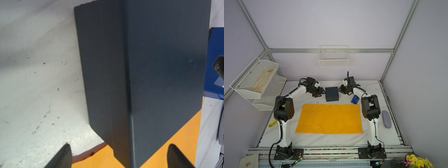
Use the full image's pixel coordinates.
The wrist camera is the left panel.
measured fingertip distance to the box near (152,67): 2.4 inches
